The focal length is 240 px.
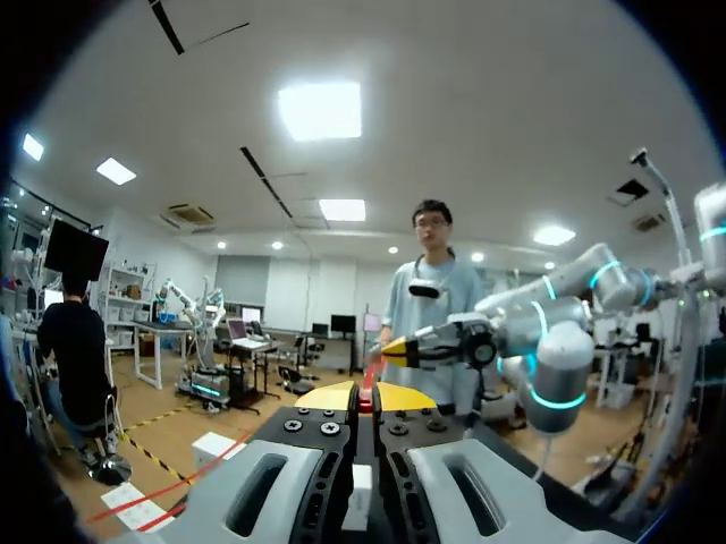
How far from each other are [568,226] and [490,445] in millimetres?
4160

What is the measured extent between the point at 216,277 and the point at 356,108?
5.263 metres

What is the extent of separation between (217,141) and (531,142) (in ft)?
9.586

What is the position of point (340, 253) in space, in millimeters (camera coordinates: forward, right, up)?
(4898, -563, 548)

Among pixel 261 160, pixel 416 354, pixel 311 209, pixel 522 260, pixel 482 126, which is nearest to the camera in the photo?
pixel 416 354

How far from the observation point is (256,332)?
3.894m

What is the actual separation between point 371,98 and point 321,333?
13.869 feet

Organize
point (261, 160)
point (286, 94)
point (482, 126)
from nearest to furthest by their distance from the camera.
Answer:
point (286, 94) < point (482, 126) < point (261, 160)

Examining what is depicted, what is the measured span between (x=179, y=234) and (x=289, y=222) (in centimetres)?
254.0

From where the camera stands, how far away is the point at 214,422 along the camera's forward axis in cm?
160.7

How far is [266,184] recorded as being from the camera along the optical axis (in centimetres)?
255.1

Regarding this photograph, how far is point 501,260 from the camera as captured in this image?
460.0 centimetres

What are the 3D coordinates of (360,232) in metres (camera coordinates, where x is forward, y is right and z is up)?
(3.924, -0.135, 0.778)

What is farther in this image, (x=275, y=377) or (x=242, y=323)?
(x=275, y=377)

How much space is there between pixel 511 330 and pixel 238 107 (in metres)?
2.170

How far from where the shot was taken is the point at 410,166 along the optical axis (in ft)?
7.335

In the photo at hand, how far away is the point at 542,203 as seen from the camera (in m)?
2.485

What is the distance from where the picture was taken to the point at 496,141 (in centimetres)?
166.8

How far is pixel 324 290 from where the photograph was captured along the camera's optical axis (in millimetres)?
4971

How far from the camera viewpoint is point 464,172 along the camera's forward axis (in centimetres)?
222.7

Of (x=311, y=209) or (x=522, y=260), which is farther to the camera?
(x=522, y=260)

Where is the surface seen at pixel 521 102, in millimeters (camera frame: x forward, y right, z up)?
(1156, 1153, 1342)

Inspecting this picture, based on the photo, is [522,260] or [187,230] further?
[522,260]
